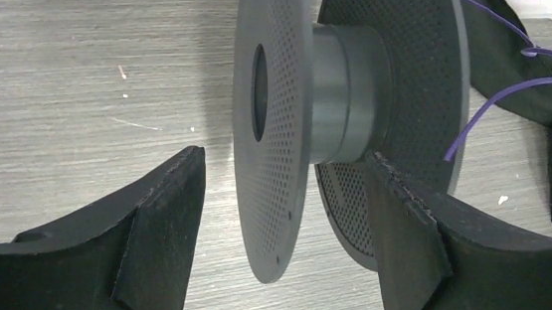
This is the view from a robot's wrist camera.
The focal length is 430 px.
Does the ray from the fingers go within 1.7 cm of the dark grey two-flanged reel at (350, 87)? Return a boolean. False
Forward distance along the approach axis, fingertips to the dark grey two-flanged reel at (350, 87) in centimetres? 5.6
